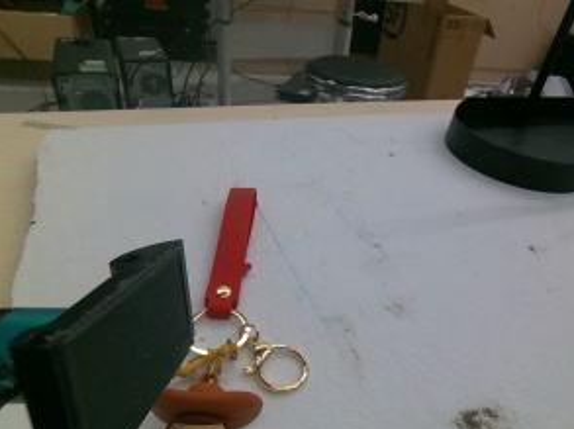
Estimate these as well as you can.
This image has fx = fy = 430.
the red strap real width (centimeters) = 1.8
depth at the red strap (centimeters) = 23.2
